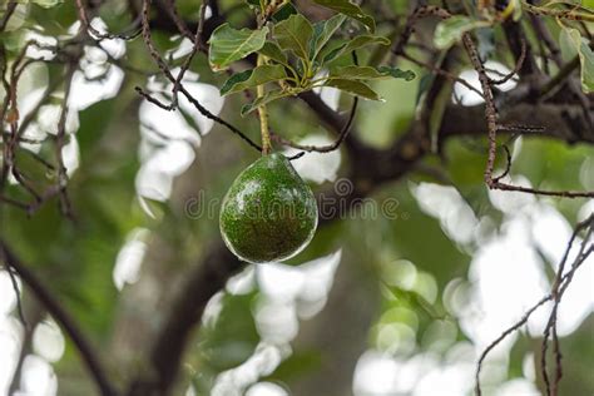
Depth estimate for the fruit stalk, please. Use a full sentence. The camera sees the fruit stalk at a depth of 4.8 ft.
Tell me the distance between the camera and the green leaf near (370, 73). Use a full sentence. The camera depth at the green leaf near (370, 73) is 4.6 ft.
What is the depth value of the spot at pixel (273, 161)? Use a full sentence. The spot at pixel (273, 161) has a depth from the camera of 4.9 ft.
How far off is the spot at pixel (310, 62) from whoever took this picture? Use a full sentence. The camera sees the spot at pixel (310, 62) at a depth of 4.7 ft.
Tell me the distance from the viewpoint to the spot at pixel (564, 277). Use a full sentence. Looking through the camera, the spot at pixel (564, 277) is about 5.2 ft away.
